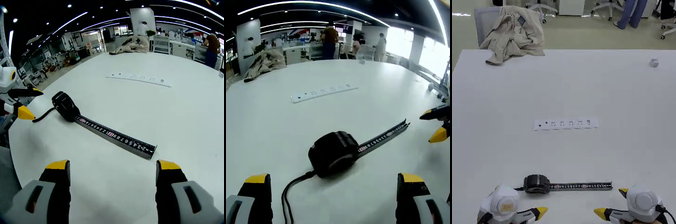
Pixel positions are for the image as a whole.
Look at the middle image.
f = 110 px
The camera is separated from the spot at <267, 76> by 59cm.
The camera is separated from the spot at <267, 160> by 19cm.
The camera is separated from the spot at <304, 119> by 31cm.
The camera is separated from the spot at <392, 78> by 75cm.
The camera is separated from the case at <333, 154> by 14cm.
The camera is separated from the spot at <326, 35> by 222cm.
